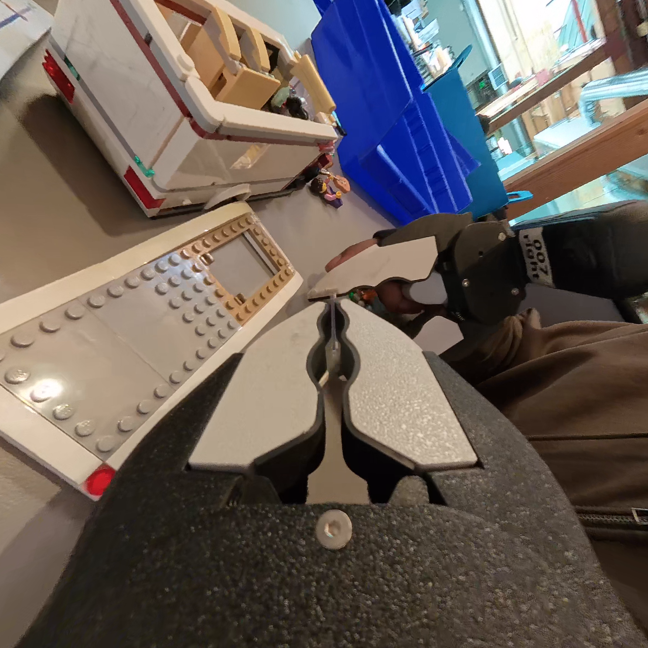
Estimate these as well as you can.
**Find the distance between point column 595, row 378 and point column 452, row 274. Answer in cm.**
19.9

**Find the distance between point column 189, row 465 and point column 367, row 357. Answer in cm.**
5.4

**Find the distance between point column 381, row 373 and point column 572, row 146. Answer in cm.**
189.6

**Estimate the distance from the camera to point column 595, row 378. Answer in cm.**
27.0

**What depth would a depth sensor at the camera report for point column 367, row 357, in cm?**
9.3

**Which has the larger distance to the camera, point column 572, row 146 or point column 452, row 274?**
point column 572, row 146

